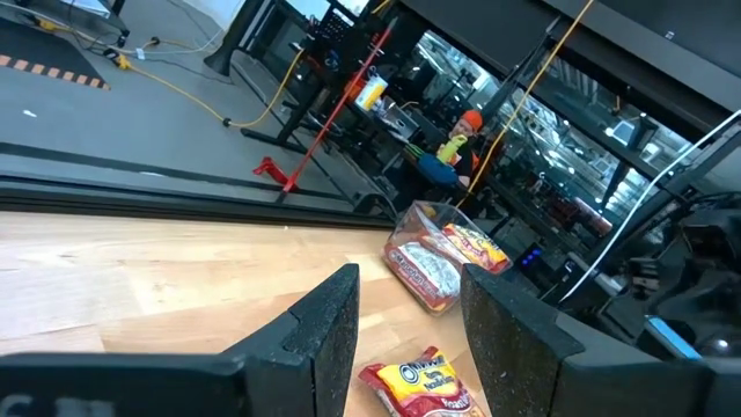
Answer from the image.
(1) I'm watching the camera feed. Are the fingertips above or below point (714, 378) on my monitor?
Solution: The fingertips appear above point (714, 378) in the picture.
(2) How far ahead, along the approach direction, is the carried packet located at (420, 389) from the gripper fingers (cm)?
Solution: Looks like 17.0 centimeters.
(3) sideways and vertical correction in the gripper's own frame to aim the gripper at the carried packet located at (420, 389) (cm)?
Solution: Go 3.2 centimeters right and 21.4 centimeters down.
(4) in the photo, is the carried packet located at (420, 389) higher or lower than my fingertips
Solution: The carried packet located at (420, 389) is lower in the photo.
